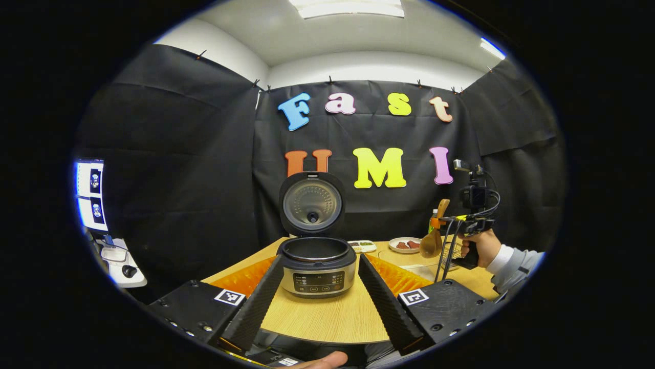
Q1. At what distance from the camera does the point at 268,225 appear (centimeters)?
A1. Around 110.1 centimeters.

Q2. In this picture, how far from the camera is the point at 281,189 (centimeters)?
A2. Around 51.3 centimeters.

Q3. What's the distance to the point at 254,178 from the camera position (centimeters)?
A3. Around 111.8 centimeters.

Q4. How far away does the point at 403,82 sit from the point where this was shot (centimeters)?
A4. Around 107.4 centimeters.

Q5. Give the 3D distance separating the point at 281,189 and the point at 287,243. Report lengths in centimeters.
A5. Around 19.3 centimeters.

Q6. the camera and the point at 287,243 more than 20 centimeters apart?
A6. Yep.

